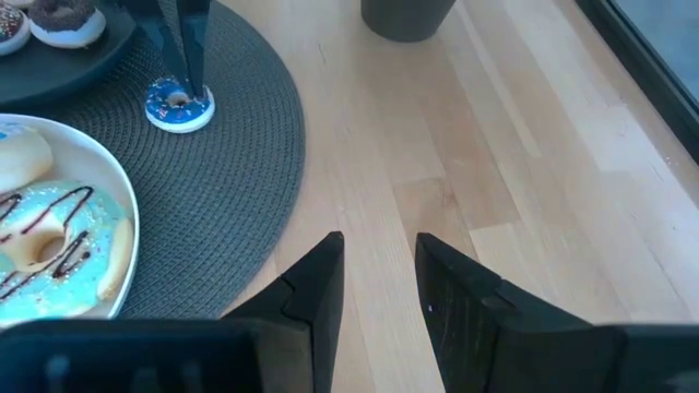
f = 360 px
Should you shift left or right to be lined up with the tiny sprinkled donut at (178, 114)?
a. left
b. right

a.

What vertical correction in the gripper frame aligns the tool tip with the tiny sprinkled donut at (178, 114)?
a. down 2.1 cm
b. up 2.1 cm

b.

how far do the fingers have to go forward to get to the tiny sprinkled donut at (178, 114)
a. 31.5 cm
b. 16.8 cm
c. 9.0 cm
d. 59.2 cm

b.

